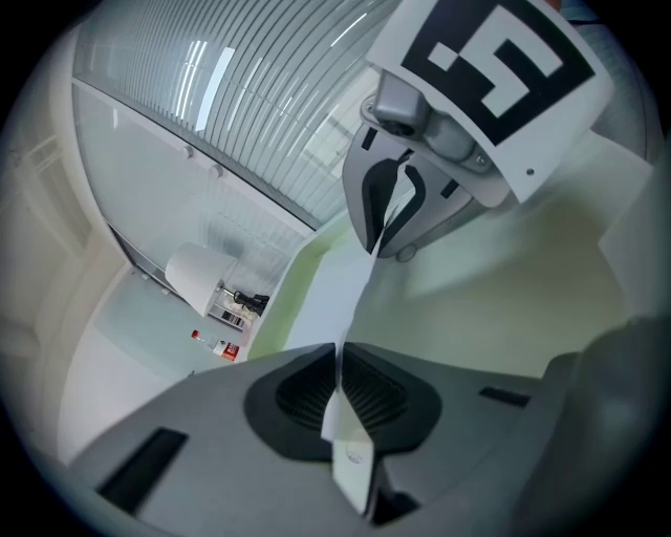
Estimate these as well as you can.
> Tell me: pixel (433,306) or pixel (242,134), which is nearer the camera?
pixel (433,306)
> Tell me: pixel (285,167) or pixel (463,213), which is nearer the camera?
pixel (463,213)
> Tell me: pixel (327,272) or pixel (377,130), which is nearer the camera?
pixel (377,130)
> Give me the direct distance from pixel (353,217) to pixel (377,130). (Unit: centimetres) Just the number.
7.3
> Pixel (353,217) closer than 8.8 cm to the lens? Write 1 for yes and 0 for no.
0
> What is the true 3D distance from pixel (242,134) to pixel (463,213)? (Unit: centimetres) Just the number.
37.9
